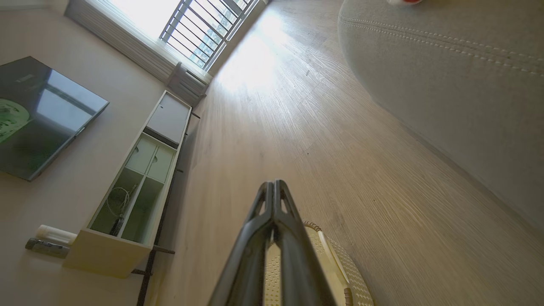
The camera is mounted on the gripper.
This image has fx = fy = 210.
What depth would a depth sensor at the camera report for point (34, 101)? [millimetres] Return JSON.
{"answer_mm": 1605}

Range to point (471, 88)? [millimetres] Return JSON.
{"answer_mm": 175}

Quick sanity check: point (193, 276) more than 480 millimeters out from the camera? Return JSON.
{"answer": true}

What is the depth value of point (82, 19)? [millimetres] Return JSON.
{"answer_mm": 2842}

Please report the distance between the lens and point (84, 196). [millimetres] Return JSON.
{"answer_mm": 1499}

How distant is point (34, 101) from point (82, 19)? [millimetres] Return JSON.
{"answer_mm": 2073}

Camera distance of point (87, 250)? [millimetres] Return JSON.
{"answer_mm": 1116}

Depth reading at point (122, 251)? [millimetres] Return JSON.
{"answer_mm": 1163}

